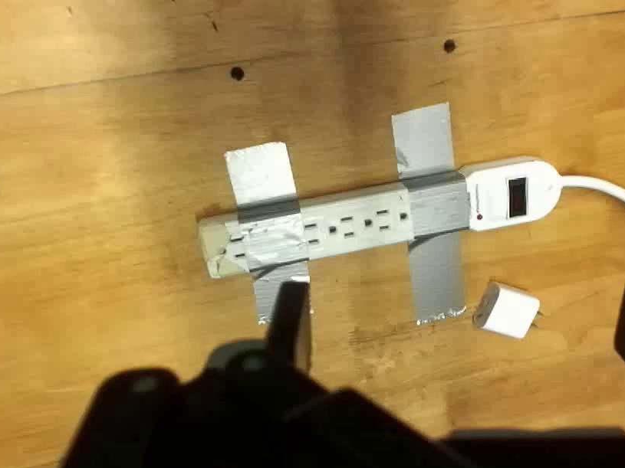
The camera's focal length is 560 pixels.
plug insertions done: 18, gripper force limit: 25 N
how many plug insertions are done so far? 18 plug insertions are done so far.
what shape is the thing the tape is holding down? Long, narrow bar
The charging block seen at [511, 310] width? Answer in a sentence. The charging block seen at [511, 310] is approximately 5.1 centimetres in width.
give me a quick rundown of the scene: A white power strip is taped to a wooden surface with two strips of silver-grey duct tape, and its cord runs off to the right. A small white plug-in adapter lies loose nearby. Dark, out-of-focus gripper parts fill the bottom of the view.
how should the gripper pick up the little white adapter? Grip the body sides, clear of the prongs
